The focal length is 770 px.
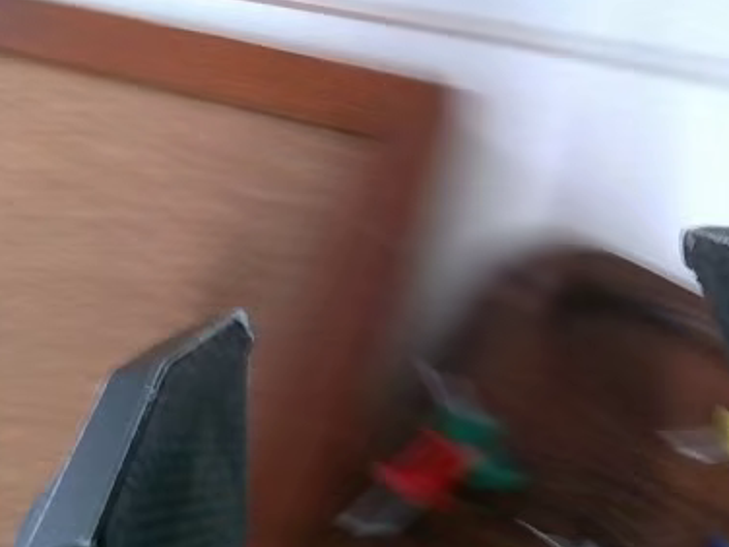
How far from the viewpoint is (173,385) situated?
79mm

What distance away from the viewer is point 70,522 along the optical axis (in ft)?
0.207

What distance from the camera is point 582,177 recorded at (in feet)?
0.629

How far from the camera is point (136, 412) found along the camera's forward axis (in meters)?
0.073

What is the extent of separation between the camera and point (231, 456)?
0.300 ft

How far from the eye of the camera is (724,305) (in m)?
0.091
